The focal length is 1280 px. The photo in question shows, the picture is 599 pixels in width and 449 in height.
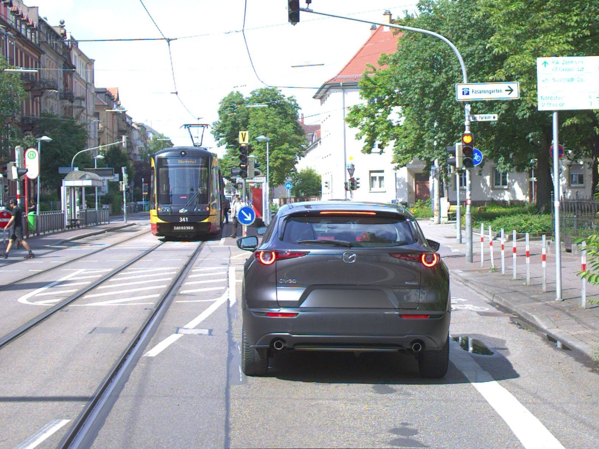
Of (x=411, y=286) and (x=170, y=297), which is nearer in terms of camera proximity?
(x=411, y=286)

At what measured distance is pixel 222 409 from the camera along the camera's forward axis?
30.7 ft

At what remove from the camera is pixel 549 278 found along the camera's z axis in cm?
2314

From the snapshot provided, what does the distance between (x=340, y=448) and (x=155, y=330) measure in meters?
7.17

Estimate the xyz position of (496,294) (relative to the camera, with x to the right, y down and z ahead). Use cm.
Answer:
(329, 115, 2136)

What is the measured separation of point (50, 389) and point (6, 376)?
93 centimetres

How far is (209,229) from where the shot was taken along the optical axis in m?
47.8

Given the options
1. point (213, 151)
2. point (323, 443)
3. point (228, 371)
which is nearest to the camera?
point (323, 443)

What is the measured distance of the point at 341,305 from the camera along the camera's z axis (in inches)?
413

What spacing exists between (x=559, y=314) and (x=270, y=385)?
24.1ft

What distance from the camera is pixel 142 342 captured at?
45.1 feet

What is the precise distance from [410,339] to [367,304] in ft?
1.51

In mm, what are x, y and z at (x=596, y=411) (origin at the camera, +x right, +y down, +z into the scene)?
(2262, 1412, 9730)

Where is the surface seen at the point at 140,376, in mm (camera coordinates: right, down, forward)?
(-1346, 1280, 10892)

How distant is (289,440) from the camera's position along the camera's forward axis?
8.22 meters

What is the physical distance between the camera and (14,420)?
881 centimetres

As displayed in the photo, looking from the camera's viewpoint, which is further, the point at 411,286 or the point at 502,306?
the point at 502,306

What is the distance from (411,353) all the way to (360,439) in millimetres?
2638

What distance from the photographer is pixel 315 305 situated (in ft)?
34.4

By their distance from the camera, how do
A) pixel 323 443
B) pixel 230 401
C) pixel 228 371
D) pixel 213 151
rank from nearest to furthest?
pixel 323 443 → pixel 230 401 → pixel 228 371 → pixel 213 151

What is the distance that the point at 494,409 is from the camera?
9.55 m

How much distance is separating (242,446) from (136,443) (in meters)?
0.66

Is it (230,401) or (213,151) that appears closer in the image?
(230,401)
